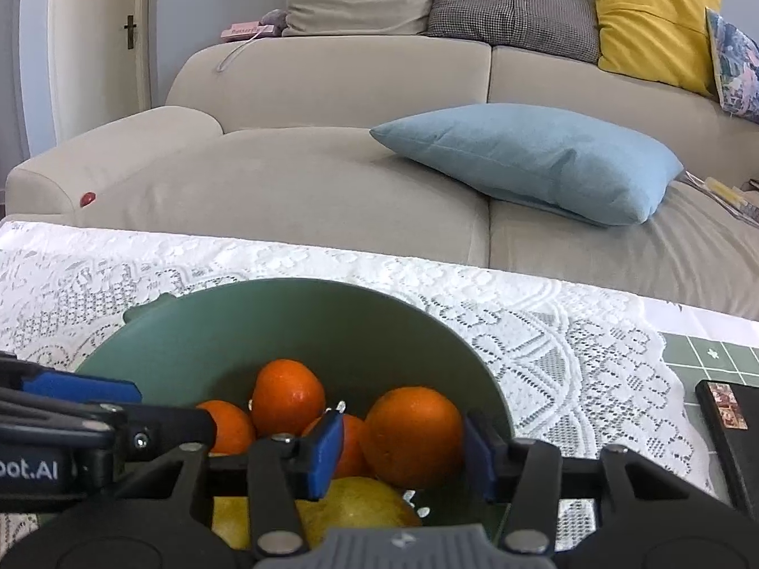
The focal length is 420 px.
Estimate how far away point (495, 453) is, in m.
0.102
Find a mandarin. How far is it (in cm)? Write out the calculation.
Pixel: (413, 437)
Endpoints: (411, 386), (411, 489)
Size in the image = 489 − 386 = 103 px
Physical size ≈ 4.3 cm
Distance = focal length × physical size ÷ size in the image = 420 × 4.3 ÷ 103 = 17.5 cm
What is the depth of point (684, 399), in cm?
27.7
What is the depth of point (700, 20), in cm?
74.5
